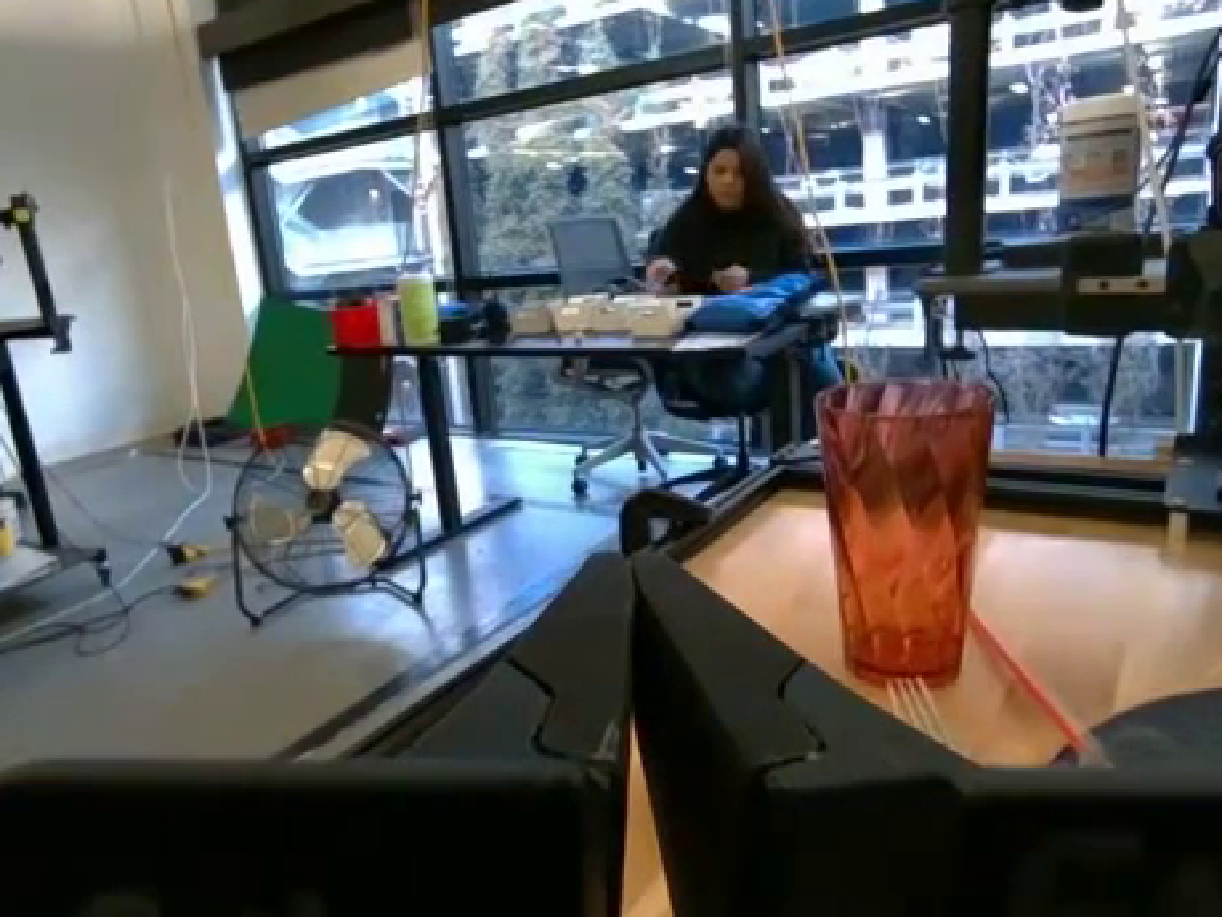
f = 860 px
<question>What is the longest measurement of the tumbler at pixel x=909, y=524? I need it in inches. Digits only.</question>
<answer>6.4</answer>
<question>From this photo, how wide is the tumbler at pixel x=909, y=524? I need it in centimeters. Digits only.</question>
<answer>7.3</answer>
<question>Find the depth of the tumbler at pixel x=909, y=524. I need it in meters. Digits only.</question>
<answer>0.445</answer>
